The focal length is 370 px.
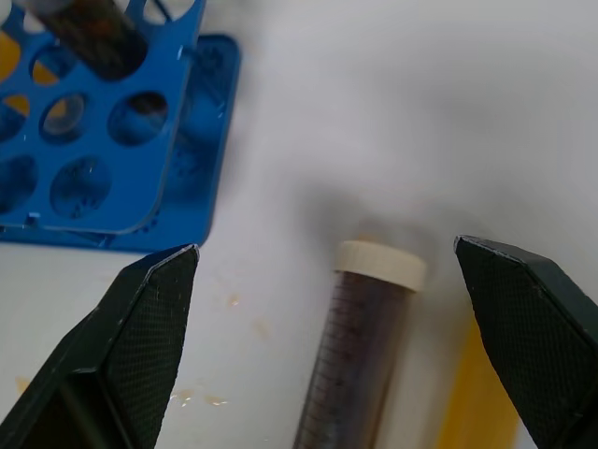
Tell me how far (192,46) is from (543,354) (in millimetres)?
166

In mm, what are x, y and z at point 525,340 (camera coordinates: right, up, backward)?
(45, -22, -71)

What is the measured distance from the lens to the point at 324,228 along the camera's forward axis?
0.17 metres

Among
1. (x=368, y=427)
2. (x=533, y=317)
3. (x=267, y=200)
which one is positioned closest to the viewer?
(x=533, y=317)

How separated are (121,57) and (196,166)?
5.7cm

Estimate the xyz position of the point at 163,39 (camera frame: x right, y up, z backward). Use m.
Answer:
(-0.058, 0.082, -0.162)

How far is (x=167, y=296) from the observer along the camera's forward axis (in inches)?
3.11

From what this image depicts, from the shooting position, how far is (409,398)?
0.470 feet

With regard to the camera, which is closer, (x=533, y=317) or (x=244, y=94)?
(x=533, y=317)

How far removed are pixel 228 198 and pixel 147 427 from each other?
132mm

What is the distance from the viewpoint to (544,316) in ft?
0.22

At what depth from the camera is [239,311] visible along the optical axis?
0.558 ft

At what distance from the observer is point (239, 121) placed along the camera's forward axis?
0.654 feet

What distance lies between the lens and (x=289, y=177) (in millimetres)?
183

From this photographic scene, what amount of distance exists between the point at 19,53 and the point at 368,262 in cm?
18.8

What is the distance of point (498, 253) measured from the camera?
0.08m

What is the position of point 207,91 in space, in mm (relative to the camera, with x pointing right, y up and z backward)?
(-46, 71, -196)

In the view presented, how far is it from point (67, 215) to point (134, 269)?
9.3 centimetres

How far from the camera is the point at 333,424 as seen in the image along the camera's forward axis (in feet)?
0.43

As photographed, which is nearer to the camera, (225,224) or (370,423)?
(370,423)

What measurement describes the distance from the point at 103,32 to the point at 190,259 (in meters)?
0.11

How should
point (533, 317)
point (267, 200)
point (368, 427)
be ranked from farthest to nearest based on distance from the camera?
point (267, 200), point (368, 427), point (533, 317)

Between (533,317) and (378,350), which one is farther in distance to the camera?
(378,350)
